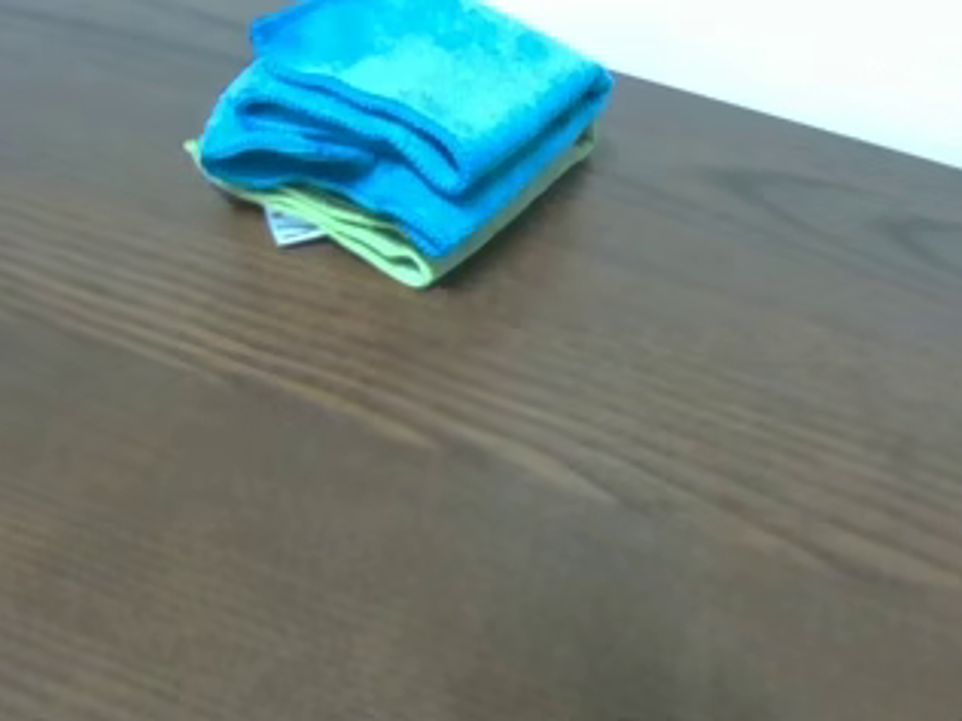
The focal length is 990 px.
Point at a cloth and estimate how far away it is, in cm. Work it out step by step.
Location: (409, 104)
Opposite edges: (255, 44), (530, 181)
Size in pixels = √((530 - 255)² + (181 - 44)²) = 307 px
Actual size ≈ 11.4 cm
Distance = focal length · actual size / size in pixels = 990 · 11.4 / 307 = 36.8 cm
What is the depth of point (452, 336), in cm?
37.2
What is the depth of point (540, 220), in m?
0.444
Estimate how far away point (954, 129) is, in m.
0.567
